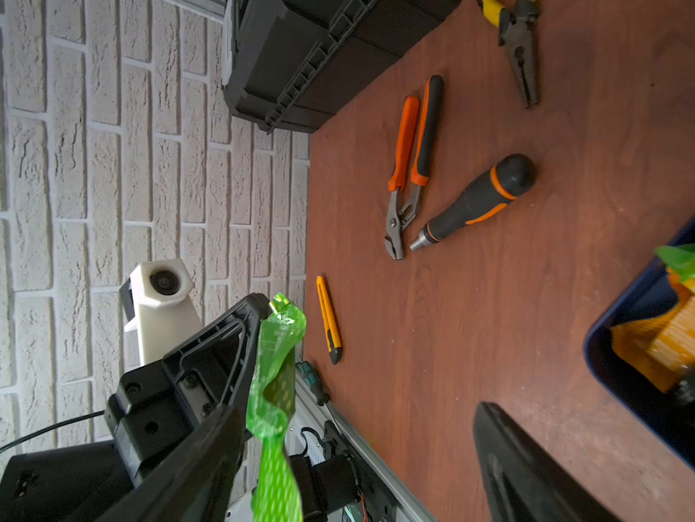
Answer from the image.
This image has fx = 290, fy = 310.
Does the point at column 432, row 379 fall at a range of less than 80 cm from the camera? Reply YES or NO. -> YES
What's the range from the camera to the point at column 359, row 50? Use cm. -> around 36.3 cm
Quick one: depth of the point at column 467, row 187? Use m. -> around 0.269 m
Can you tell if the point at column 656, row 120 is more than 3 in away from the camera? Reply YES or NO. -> YES
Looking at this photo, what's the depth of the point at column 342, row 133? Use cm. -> around 52.0 cm
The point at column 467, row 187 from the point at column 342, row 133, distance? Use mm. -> around 315 mm
